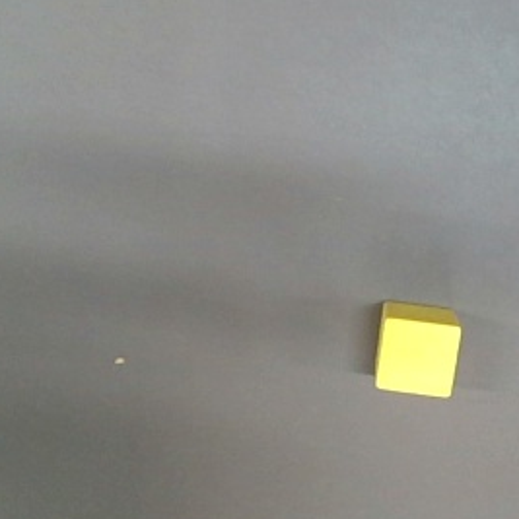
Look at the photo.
**Question:** Grasp planning: width of the yellow cube at (x=418, y=337) in mm? Leave out the unit.
**Answer:** 50

**Question:** i need the depth for the yellow cube at (x=418, y=337)
Use mm. Leave out the unit.
**Answer:** 489

